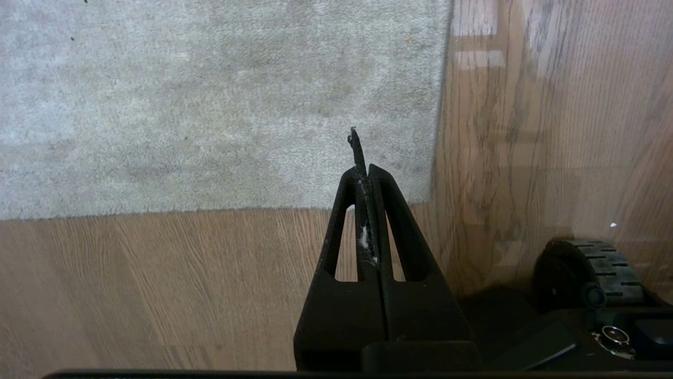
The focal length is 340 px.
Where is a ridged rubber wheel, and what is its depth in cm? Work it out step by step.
Pixel: (578, 262)
Opposite edges: (533, 276), (632, 269)
Apparent size = sqrt((632 - 533)**2 + (276 - 269)**2) = 99 px
Real size ~ 13.3 cm
Depth = focal length * real size / apparent size = 340 * 13.3 / 99 = 45.7 cm
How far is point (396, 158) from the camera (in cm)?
45.2
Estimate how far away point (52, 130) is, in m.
0.46
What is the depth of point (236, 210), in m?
0.51
